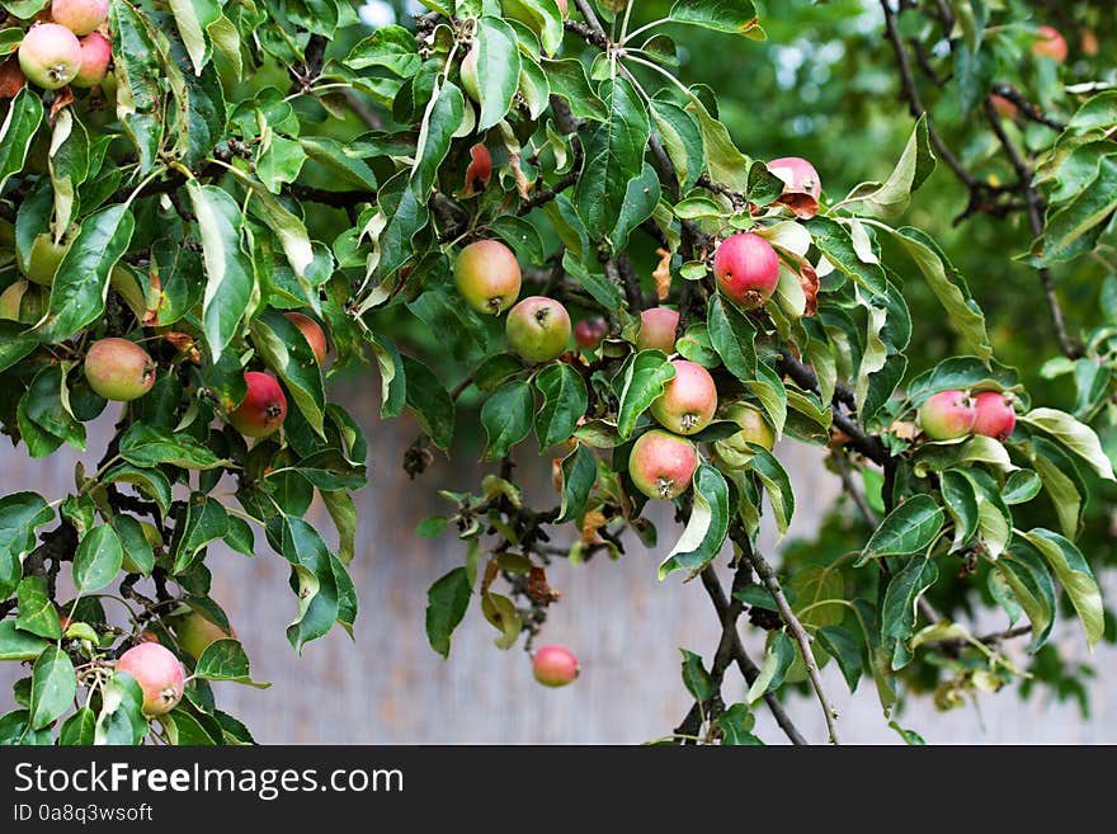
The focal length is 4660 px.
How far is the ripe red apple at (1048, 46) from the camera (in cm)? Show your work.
Endpoints: (1034, 41), (1068, 53)
Physical size ≈ 3.8 cm
Apparent size = √((1068 - 1034)² + (53 - 41)²) = 36 px
Distance = focal length · physical size / apparent size = 4660 · 3.8 / 36 = 491.9 cm
